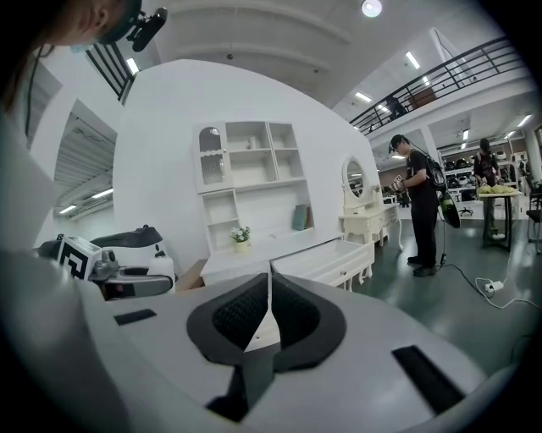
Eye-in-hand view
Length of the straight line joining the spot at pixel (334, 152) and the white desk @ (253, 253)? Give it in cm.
173.7 centimetres
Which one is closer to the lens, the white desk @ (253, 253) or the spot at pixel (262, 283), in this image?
the spot at pixel (262, 283)
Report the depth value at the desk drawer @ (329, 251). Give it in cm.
89.6 centimetres
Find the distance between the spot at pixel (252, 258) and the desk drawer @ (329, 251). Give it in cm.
57.1 centimetres
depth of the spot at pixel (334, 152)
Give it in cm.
164.1 centimetres
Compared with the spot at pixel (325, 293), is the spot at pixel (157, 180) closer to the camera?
no
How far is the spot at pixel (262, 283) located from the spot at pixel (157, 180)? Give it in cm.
149.8 centimetres
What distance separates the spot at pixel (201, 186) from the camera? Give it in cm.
93.3 centimetres
